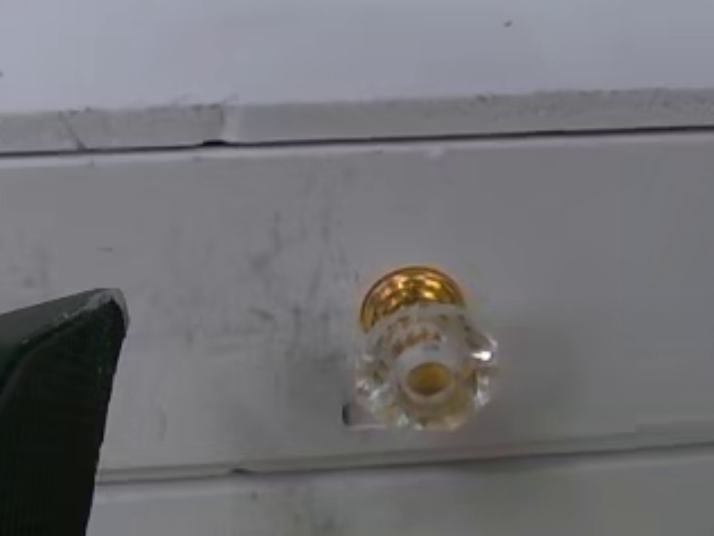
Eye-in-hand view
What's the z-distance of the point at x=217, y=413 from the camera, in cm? 13.3 cm
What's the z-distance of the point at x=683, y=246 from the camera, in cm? 12.7 cm
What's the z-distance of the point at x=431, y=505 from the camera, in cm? 15.0 cm
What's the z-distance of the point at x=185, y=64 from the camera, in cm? 13.0 cm
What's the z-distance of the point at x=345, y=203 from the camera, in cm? 11.9 cm
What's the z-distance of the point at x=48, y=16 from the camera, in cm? 15.8 cm
